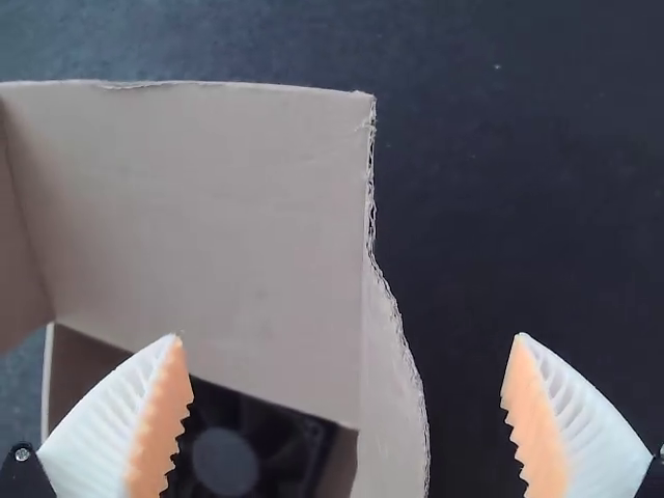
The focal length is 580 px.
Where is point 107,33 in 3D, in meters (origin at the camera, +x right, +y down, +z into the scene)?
(-0.180, -0.176, 0.374)

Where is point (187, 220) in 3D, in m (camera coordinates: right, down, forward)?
(-0.052, -0.014, 0.189)

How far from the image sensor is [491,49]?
0.293 m

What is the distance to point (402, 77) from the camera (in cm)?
30.7

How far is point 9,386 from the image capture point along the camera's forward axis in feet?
1.262

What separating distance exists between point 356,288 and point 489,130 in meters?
0.157

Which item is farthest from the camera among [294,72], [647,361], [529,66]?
[294,72]

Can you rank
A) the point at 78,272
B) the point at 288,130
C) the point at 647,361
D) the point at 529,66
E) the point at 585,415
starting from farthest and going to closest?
the point at 529,66 > the point at 647,361 > the point at 78,272 > the point at 288,130 > the point at 585,415

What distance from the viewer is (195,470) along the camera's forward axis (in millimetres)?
296

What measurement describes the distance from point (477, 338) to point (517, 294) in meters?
0.031

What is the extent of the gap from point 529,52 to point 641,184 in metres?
0.097

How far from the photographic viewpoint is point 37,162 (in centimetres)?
19.9

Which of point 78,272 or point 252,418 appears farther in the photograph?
point 252,418

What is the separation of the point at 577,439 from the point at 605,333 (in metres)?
0.189

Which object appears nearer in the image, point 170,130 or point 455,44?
point 170,130

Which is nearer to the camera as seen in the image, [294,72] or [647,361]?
[647,361]

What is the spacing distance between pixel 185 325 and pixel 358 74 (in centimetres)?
17.9

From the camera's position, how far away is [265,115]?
0.514ft

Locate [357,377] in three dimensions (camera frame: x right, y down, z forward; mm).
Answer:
(6, 41, 198)

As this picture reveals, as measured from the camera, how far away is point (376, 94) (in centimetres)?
31.0

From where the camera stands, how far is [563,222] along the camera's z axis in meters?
0.277

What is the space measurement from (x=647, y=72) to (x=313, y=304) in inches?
9.29

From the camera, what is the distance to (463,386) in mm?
287
